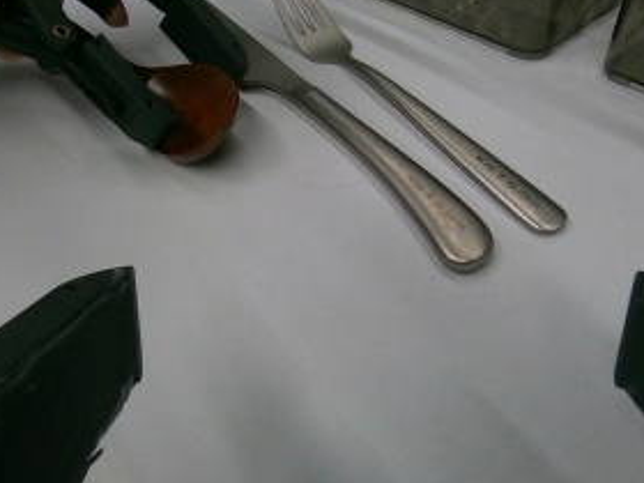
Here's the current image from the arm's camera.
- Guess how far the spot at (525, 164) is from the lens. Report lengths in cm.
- around 17.5 cm
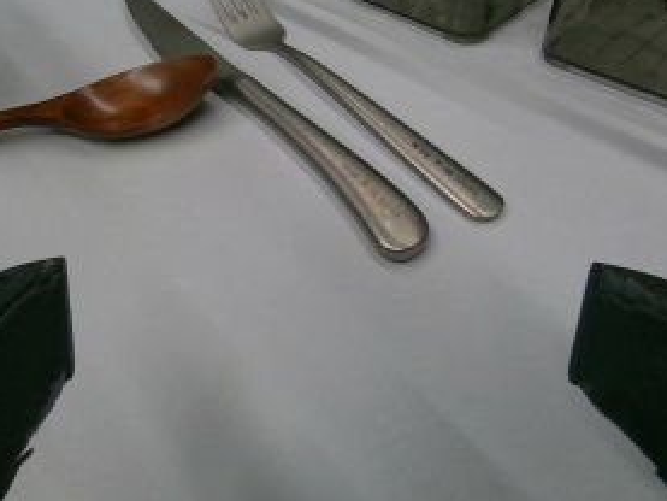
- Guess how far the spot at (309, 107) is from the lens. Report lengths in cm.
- around 20.6 cm
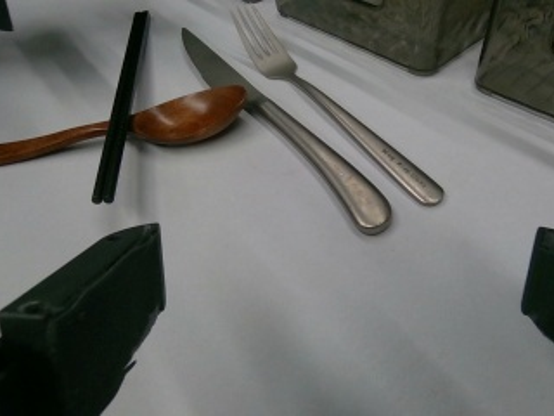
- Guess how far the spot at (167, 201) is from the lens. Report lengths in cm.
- around 19.2 cm
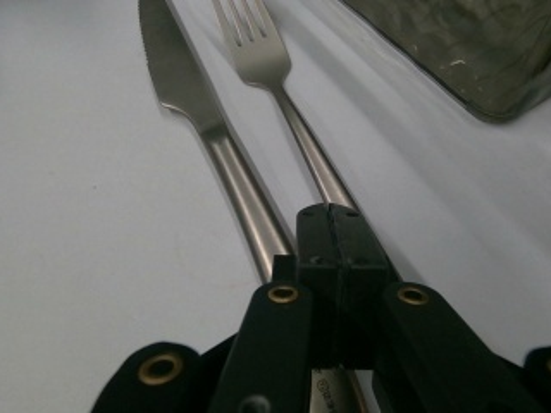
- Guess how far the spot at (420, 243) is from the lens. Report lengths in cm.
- around 11.3 cm
